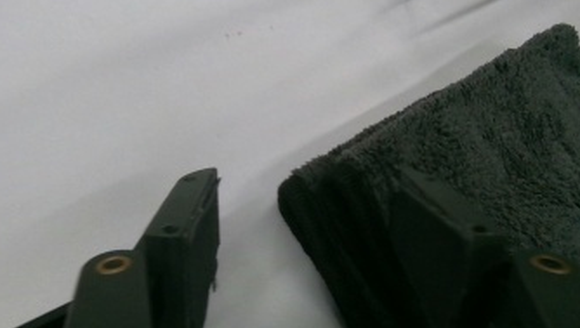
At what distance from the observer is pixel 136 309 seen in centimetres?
5.5

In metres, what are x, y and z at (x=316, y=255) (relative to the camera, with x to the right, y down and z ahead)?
(0.009, 0.030, 0.124)

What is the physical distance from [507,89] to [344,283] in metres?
0.102

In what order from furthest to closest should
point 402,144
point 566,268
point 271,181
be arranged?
1. point 271,181
2. point 402,144
3. point 566,268

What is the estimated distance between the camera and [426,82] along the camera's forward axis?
0.174 meters

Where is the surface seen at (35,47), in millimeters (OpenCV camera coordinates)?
(-101, -46, 143)

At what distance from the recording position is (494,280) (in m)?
0.071

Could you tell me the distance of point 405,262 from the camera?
9.0 centimetres

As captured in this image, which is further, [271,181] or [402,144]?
[271,181]

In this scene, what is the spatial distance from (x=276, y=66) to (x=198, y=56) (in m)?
0.033

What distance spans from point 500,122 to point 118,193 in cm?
14.3

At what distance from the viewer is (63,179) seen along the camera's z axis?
122 mm

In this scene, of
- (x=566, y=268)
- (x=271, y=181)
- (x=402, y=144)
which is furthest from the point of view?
(x=271, y=181)

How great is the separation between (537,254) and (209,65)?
0.424 feet

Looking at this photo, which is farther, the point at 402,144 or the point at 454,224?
the point at 402,144

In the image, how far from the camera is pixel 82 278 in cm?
6.1

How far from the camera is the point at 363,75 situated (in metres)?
0.169

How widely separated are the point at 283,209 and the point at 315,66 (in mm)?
70

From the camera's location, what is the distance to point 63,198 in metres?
0.119

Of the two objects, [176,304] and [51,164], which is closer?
[176,304]

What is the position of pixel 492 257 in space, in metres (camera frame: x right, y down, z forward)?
(0.036, 0.017, 0.070)

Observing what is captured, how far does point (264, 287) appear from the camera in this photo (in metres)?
0.119

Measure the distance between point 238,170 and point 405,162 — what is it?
0.058 metres
